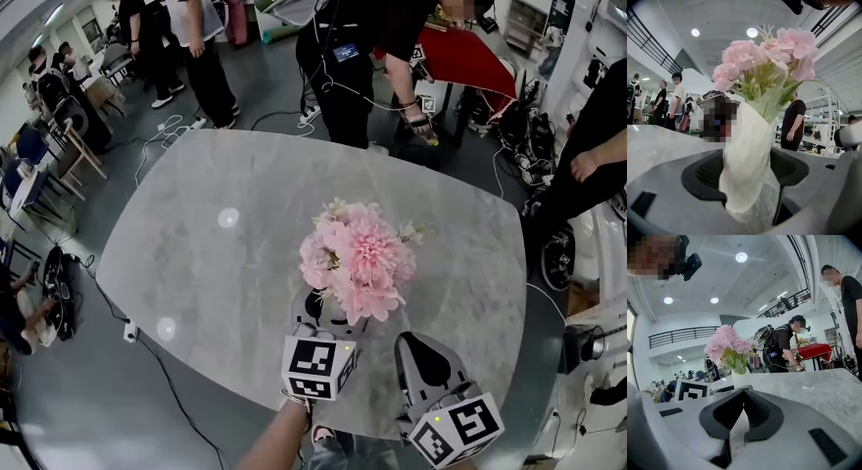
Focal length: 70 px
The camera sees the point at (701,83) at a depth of 3.15 m.
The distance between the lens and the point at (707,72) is 6.04 m.
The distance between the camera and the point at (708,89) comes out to 3.21 m.
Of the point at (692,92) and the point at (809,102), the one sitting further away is the point at (692,92).
